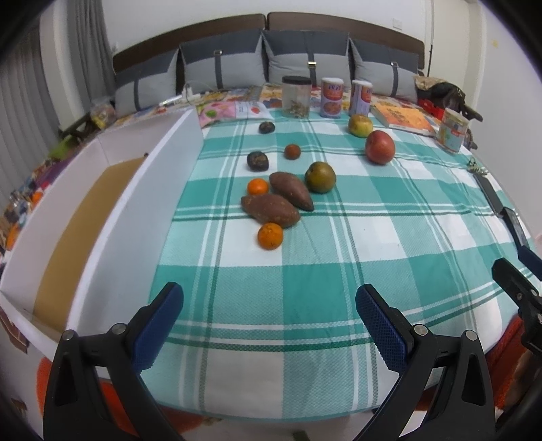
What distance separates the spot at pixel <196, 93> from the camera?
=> Around 113.2 cm.
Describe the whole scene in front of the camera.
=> A table covered with a checked cloth holds a scattering of fruit and vegetable-like items, with a large open white box standing on the left. Patterned cups and a few other items sit toward the far edge, in front of a cushioned bench. Two dark gripper fingers reach in from the bottom of the view.
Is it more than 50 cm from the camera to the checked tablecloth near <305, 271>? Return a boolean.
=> false
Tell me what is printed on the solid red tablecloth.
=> The tablecloth isn't solid red; it's teal-and-white checked.
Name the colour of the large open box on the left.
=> The large open box is white.
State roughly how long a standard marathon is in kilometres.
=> A standard marathon is about 42 kilometres long.
